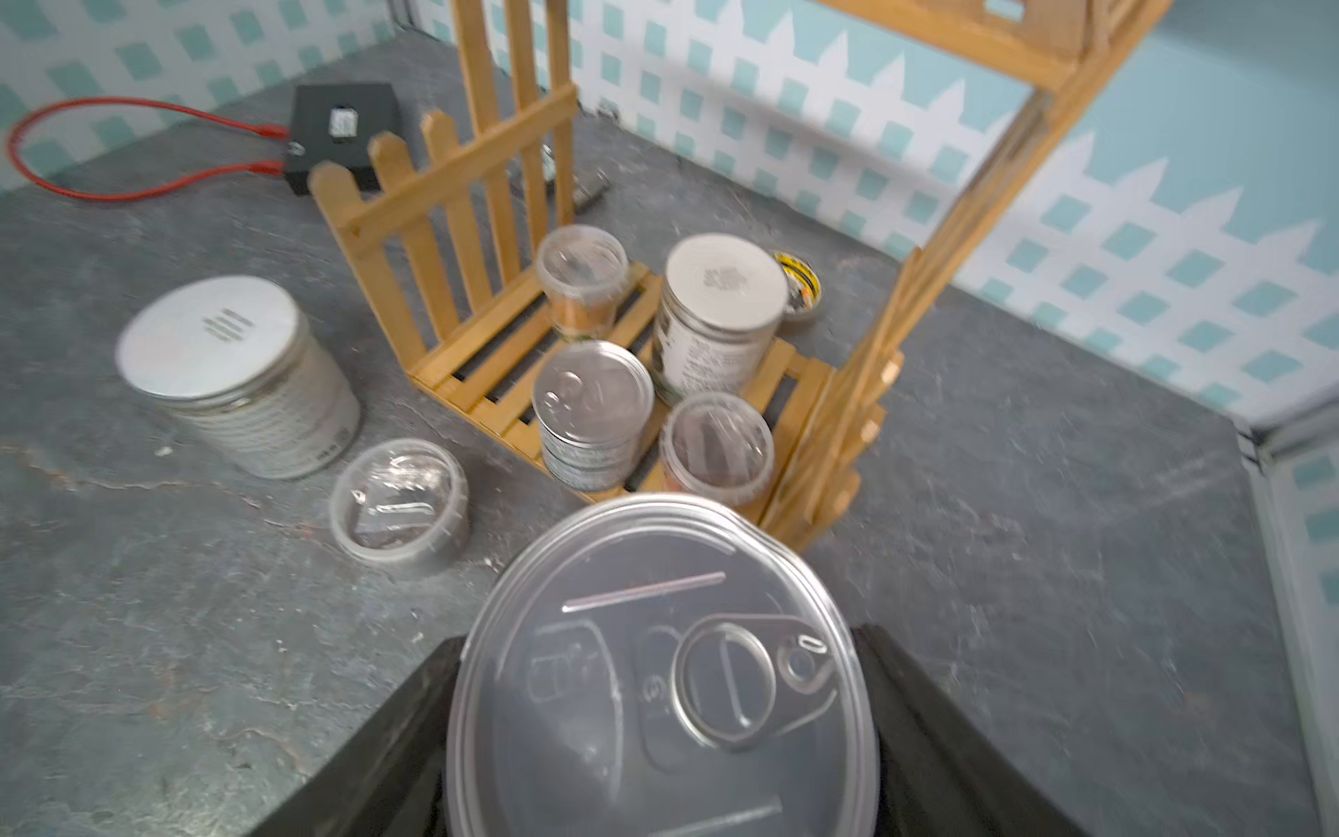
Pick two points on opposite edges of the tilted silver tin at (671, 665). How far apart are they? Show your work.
Actual span ≈ 7.0 cm
Edges: (459, 665), (860, 665)
Span in pixels = 860 − 459 = 401 px
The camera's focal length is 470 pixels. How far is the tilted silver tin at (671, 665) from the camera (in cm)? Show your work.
Depth = focal length × actual span / span in pixels = 470 × 7.0 / 401 = 8.2 cm
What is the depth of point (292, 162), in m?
0.46
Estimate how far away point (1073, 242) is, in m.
0.49
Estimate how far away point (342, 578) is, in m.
0.30
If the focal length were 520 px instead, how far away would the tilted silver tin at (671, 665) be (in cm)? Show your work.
Depth = focal length × actual span / span in pixels = 520 × 7.0 / 401 = 9.1 cm
